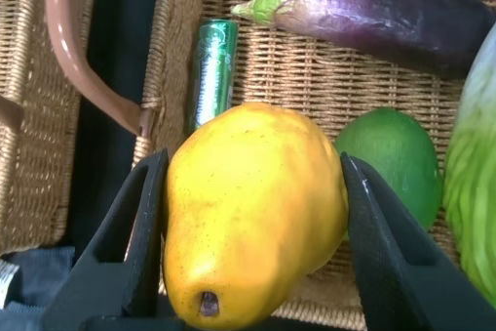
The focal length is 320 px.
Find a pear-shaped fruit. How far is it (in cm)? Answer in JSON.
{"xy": [257, 196], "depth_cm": 9.4}
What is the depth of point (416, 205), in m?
0.160
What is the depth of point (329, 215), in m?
0.113
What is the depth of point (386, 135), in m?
0.166
